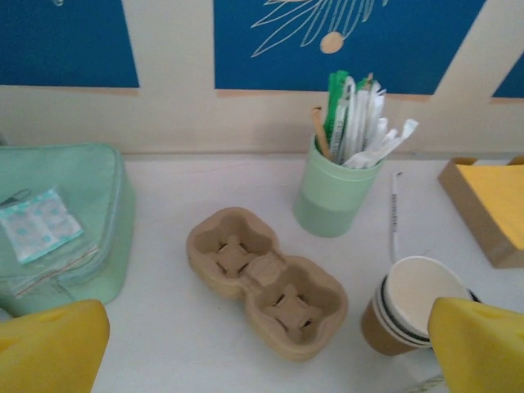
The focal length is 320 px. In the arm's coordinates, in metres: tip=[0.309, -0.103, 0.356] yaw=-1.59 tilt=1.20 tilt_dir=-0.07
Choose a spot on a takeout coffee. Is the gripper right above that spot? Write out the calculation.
Takeout coffee: pixel (417, 305)
Going straight down, the gripper lands: below the image
Error right in the image ≈ 0.223 m
Error up in the image ≈ 0.135 m
Image right, in the arm's axes = (cos(yaw), sin(yaw)) = (cos(-1.59), sin(-1.59)) = (-0.019, -1.000)
Image up, in the arm's axes = (-sin(yaw), cos(yaw)) = (1.000, -0.019)
Move = error right * image right + error up * image up = 0.223 * (-0.019, -1.000) + 0.135 * (1.000, -0.019) = (0.131, -0.226) m
New position = tip + move = (0.309, -0.103) + (0.131, -0.226) = (0.440, -0.329) m
Length of the move = sqrt(0.131^2 + (-0.226)^2) = 0.261 m
Lined up (within 0.02 m)? 0.261 >= 0.02, so no
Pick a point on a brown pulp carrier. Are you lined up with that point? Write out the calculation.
Brown pulp carrier: pixel (269, 279)
Going straight down, the gripper lands: below the image
Error right in the image ≈ 0.035 m
Error up in the image ≈ 0.154 m
Image right, in the arm's axes = (cos(yaw), sin(yaw)) = (cos(-1.59), sin(-1.59)) = (-0.019, -1.000)
Image up, in the arm's axes = (-sin(yaw), cos(yaw)) = (1.000, -0.019)
Move = error right * image right + error up * image up = 0.035 * (-0.019, -1.000) + 0.154 * (1.000, -0.019) = (0.153, -0.038) m
New position = tip + move = (0.309, -0.103) + (0.153, -0.038) = (0.462, -0.141) m
Length of the move = sqrt(0.153^2 + (-0.038)^2) = 0.158 m
Lined up (within 0.02 m)? 0.158 >= 0.02, so no
